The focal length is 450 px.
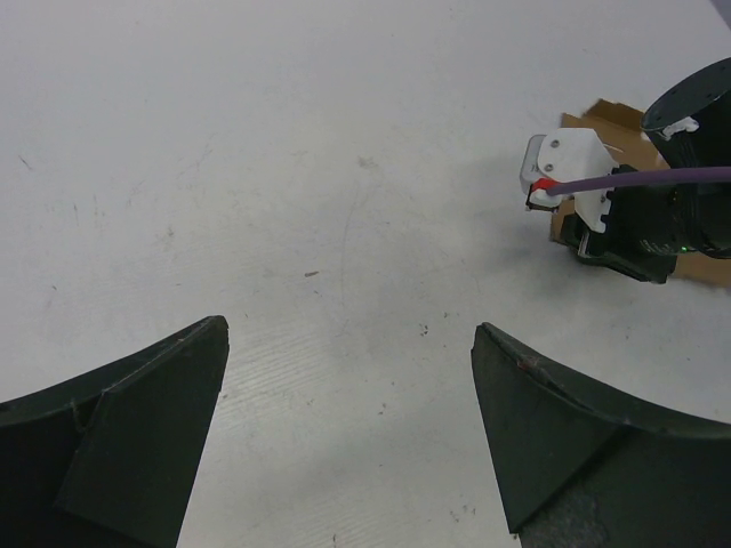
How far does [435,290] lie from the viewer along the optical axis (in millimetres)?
415

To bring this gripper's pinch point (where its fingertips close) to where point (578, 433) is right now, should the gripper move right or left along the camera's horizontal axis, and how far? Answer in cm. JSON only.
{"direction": "right", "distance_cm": 4.1}

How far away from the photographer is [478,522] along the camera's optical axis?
0.358 m

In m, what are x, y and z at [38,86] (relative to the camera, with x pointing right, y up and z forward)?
(-0.290, 0.172, 0.396)

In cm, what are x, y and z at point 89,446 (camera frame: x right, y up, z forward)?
(-4.7, -2.9, 7.6)

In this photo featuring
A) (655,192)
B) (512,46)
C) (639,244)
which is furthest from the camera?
(512,46)

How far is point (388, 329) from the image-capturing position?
394mm

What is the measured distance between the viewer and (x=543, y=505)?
89 mm

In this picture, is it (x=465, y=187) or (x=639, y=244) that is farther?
(x=465, y=187)

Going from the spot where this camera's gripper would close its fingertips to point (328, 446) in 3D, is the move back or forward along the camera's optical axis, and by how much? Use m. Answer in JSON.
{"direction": "forward", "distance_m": 0.203}

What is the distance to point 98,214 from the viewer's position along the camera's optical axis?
0.372m

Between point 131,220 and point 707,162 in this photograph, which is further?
point 131,220

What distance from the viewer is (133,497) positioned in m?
0.091

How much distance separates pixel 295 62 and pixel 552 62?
0.316m

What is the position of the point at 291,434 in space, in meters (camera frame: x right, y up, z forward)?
(-0.056, -0.121, 0.350)

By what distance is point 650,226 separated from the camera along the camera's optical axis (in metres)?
0.318

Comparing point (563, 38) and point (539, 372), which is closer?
point (539, 372)

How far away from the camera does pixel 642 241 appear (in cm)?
33.0

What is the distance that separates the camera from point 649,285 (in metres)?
0.468

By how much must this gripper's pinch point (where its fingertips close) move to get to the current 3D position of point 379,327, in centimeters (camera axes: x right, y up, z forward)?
(1.9, -2.5, 24.3)

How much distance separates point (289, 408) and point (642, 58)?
2.046ft

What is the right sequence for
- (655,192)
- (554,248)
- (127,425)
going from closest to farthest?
1. (127,425)
2. (655,192)
3. (554,248)

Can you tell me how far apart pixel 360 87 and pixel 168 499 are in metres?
0.446

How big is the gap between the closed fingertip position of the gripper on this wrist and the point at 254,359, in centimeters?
23.3

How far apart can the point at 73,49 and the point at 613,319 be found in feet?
1.907

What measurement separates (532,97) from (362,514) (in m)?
0.473

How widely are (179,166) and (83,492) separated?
0.372m
